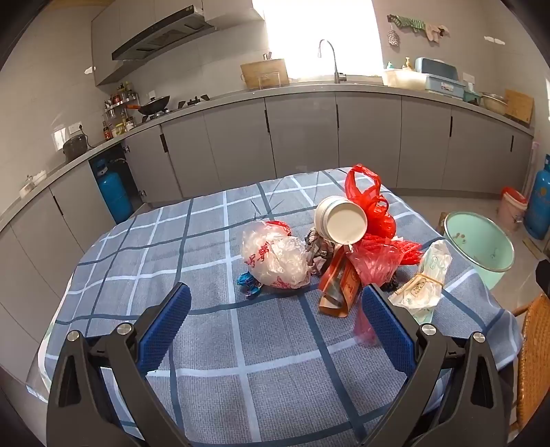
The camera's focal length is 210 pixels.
Quick check: how far is the blue checked cloth at (240, 344) from the tipped white paper cup at (340, 222)?

roughly 203 millimeters

Please tell me the depth of point (325, 71) as seen from the camera.

roughly 1355 millimeters

Range to the blue checked cloth at (240, 344)?

roughly 248 millimeters

200 millimeters — is the tipped white paper cup at (340, 222) closer than that to the camera? Return a boolean.

false

From the camera's point of view, which is nearer: point (278, 287) or the orange-brown packet at (338, 289)?

the orange-brown packet at (338, 289)

distance camera point (266, 142)

roughly 1290 millimeters

Say which is nearer to the lens: point (286, 137) or point (132, 101).

point (286, 137)

How much farther away does point (267, 230) sit than point (233, 387)?

roughly 114 millimeters

